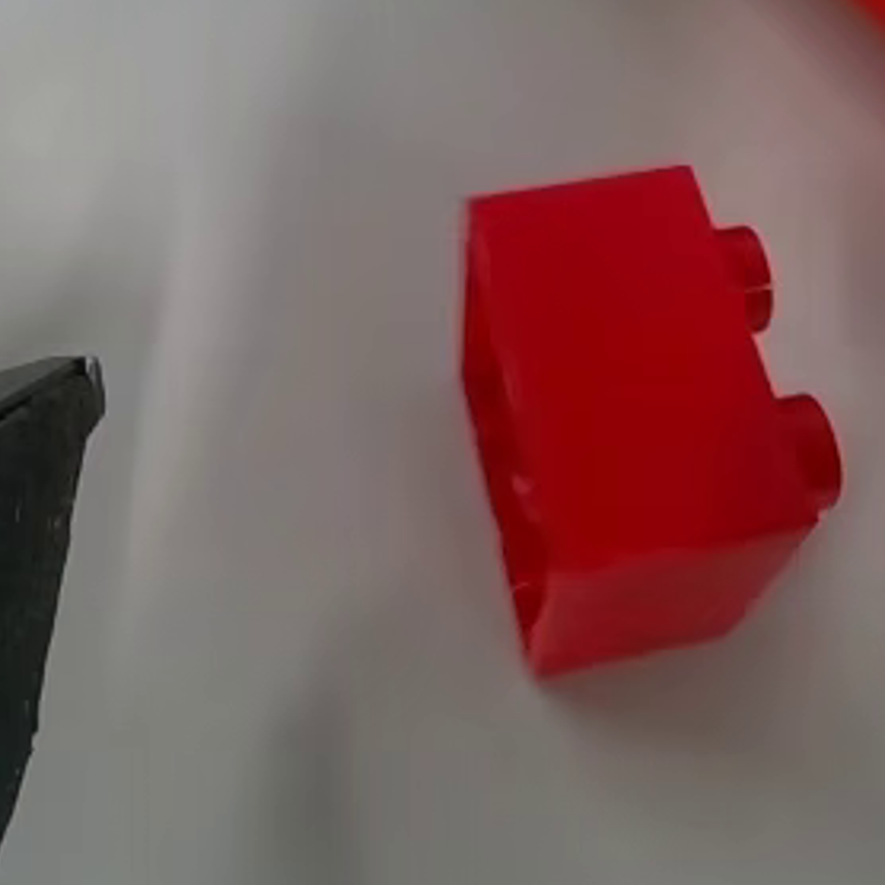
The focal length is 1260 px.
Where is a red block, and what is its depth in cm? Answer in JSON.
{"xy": [651, 469], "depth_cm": 9.3}
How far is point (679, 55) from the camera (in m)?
0.145
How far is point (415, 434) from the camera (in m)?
0.124
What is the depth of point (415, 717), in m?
0.111
